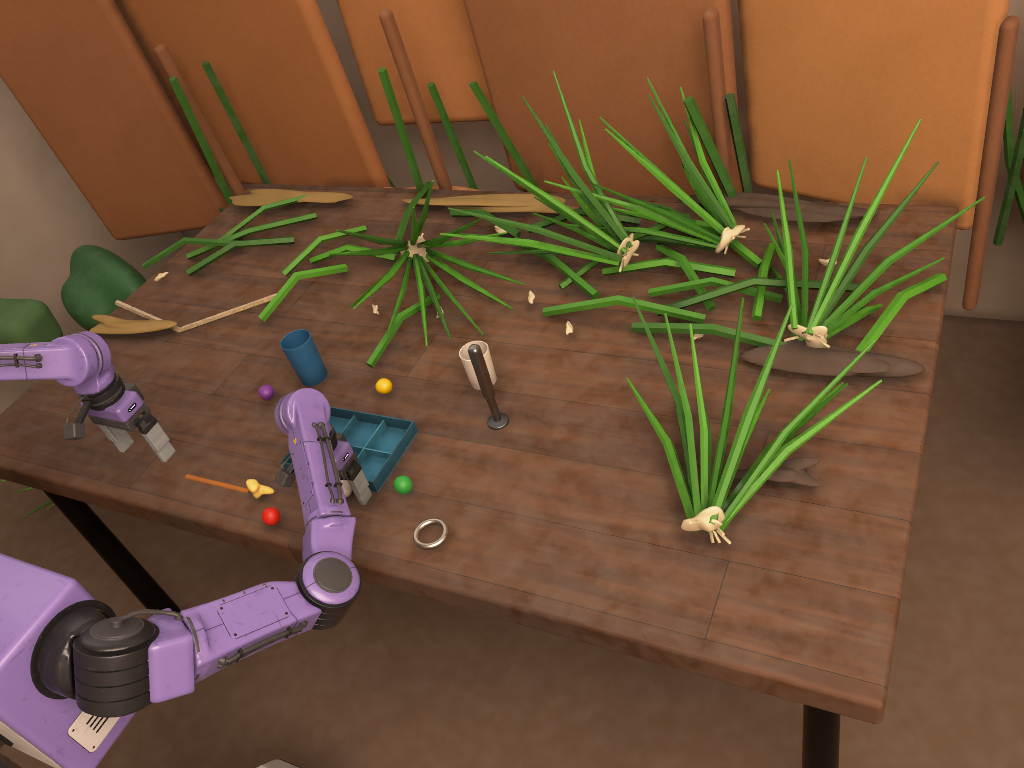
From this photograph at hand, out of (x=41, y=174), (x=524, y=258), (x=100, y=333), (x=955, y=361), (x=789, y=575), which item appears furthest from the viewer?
(x=41, y=174)

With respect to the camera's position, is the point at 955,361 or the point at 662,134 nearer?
the point at 662,134

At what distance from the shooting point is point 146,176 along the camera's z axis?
9.677 feet

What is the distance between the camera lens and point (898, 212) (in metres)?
1.563

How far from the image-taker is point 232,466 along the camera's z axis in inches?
68.71

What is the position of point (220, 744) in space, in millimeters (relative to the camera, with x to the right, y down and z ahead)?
(-744, 921, 2196)

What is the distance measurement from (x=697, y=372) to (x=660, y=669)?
3.418 feet

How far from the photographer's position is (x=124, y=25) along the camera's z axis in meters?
2.577

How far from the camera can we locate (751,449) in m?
1.475

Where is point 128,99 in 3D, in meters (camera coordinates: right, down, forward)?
(-1.219, -0.905, 2.734)

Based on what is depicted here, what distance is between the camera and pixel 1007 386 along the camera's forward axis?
2.470 metres

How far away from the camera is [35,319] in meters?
2.634

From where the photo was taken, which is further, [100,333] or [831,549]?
[100,333]

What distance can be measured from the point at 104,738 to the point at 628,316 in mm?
1201

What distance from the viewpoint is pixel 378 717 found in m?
2.152

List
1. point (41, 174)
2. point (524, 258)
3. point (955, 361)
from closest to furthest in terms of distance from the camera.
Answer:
1. point (524, 258)
2. point (955, 361)
3. point (41, 174)

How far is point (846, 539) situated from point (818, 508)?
0.069m

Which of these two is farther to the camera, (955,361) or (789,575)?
(955,361)

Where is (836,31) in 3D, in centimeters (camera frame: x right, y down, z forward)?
(66.6, -72.3, 176.5)

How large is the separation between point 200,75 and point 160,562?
1.515 meters

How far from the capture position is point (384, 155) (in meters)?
3.243

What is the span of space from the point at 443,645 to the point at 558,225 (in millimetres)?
1128

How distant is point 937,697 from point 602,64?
164.7 cm
